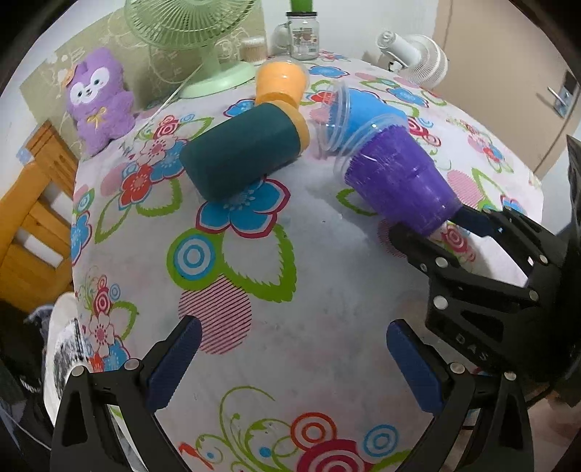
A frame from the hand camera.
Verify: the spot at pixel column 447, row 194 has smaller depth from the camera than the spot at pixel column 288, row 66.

yes

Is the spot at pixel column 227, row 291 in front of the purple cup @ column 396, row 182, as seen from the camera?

no

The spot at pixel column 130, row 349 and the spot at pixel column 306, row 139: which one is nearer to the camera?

spot at pixel column 130, row 349

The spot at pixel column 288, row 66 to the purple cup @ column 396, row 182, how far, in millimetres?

225

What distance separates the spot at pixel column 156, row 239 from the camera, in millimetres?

184

